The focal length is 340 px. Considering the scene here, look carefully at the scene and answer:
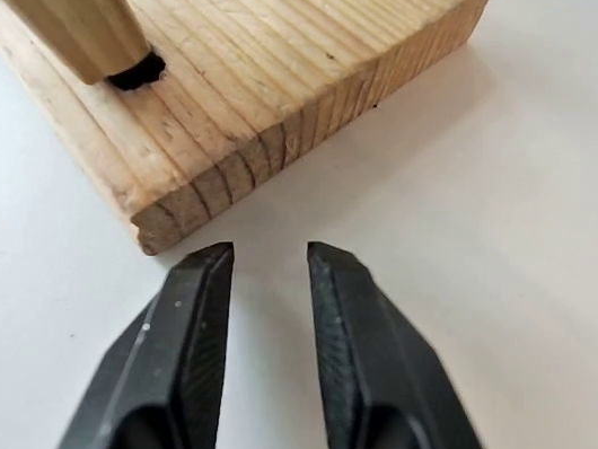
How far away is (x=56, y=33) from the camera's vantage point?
0.259 ft

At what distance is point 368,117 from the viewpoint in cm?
14.0

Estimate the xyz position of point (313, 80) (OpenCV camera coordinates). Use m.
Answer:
(0.004, -0.045, 0.109)

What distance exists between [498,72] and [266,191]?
0.389 feet

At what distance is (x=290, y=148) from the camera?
117mm

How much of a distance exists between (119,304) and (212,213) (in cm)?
3.8

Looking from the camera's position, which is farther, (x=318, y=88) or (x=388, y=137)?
(x=388, y=137)

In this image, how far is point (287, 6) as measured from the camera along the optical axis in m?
0.124

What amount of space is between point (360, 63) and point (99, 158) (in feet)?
0.279

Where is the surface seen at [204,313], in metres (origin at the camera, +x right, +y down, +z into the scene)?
(-0.018, 0.017, 0.065)

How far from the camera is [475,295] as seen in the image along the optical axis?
4.34 inches

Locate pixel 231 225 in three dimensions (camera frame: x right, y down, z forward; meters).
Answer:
(-0.023, 0.000, 0.114)

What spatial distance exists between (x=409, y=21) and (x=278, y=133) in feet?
0.224

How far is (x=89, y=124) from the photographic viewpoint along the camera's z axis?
9.3 cm

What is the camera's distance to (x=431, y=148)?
135mm

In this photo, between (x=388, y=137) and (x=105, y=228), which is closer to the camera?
(x=105, y=228)

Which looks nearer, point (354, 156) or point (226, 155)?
point (226, 155)

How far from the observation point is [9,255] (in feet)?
0.331

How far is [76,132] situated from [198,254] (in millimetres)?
49

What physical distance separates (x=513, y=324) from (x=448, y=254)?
0.090 ft

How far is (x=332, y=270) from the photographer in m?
0.075
